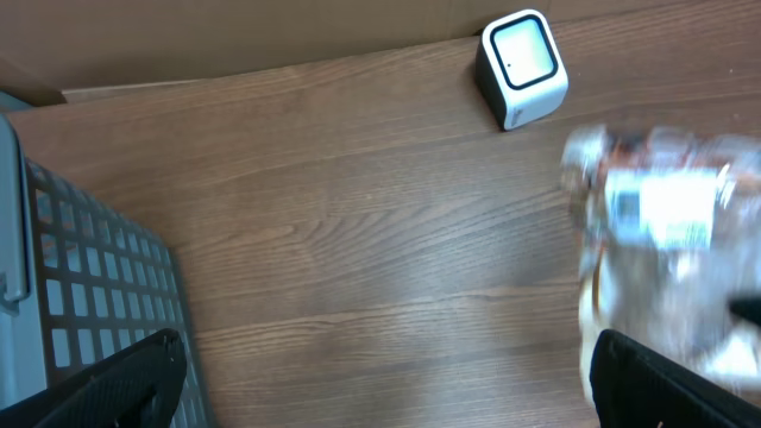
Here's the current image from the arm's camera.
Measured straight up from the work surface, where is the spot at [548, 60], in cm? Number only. 7.2
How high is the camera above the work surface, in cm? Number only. 50.2
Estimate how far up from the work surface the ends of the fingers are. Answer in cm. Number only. 40.1
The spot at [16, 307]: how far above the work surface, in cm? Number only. 27.5
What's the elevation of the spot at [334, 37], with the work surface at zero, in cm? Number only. 2.8
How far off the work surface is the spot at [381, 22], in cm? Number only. 4.5
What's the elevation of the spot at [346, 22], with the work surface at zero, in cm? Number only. 5.1
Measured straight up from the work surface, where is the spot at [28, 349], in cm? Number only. 27.0
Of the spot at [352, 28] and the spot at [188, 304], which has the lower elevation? spot at [188, 304]
